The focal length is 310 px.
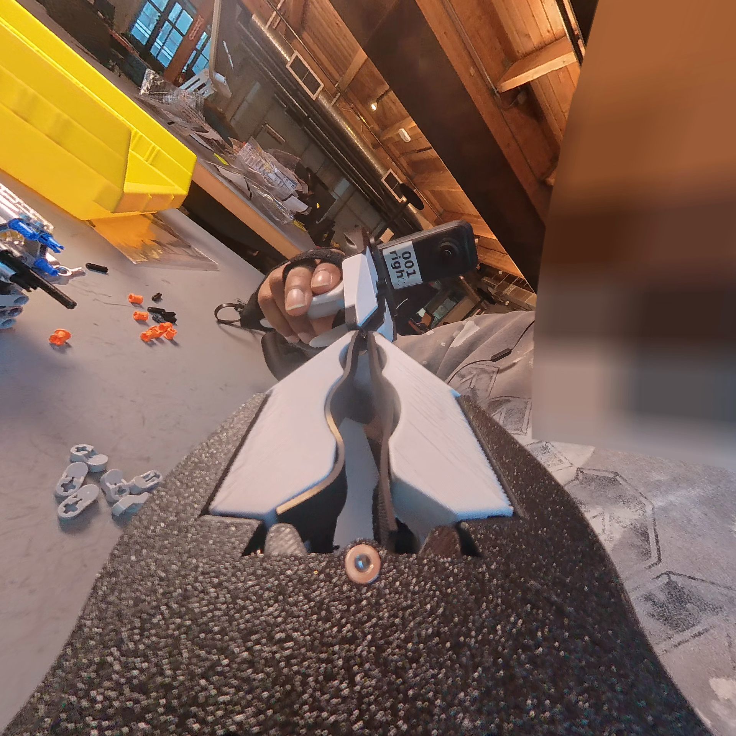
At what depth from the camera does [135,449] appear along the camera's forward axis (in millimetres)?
171

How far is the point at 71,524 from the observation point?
0.128 m

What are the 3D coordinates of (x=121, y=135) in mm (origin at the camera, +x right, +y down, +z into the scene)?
(-213, -201, 267)

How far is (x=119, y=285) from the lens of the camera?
27.3 centimetres

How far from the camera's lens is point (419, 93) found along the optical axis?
11.093 feet

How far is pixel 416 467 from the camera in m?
0.074

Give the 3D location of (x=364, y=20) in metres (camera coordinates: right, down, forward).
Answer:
(-0.036, -3.408, 3.025)

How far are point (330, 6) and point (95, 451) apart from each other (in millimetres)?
7177

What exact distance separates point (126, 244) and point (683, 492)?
52.9cm

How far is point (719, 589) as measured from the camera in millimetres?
165

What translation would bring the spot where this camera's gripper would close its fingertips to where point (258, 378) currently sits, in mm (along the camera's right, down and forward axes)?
(-114, 25, 170)

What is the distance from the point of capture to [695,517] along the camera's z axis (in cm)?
18.7

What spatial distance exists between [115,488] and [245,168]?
0.652 meters

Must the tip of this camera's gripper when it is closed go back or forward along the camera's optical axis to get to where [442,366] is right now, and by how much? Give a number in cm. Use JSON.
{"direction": "forward", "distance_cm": 28.0}

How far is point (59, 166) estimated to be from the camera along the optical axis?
0.902ft

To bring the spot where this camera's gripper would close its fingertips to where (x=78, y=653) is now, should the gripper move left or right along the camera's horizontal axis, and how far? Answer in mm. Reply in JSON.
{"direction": "left", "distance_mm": 42}

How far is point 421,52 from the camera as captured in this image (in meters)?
3.130

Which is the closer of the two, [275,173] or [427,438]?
[427,438]

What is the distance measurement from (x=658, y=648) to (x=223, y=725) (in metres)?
0.241

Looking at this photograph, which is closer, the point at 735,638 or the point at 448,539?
the point at 448,539

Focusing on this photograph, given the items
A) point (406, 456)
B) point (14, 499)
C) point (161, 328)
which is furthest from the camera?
point (161, 328)

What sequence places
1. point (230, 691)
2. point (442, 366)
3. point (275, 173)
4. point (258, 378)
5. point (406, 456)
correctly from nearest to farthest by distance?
point (230, 691), point (406, 456), point (258, 378), point (442, 366), point (275, 173)

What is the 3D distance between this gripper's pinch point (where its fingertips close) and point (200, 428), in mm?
145

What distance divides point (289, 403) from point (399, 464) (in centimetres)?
3.8

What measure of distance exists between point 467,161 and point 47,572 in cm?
465.7

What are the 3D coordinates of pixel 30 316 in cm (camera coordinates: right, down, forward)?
(-20.5, -3.1, 18.7)

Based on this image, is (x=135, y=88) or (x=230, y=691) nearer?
(x=230, y=691)
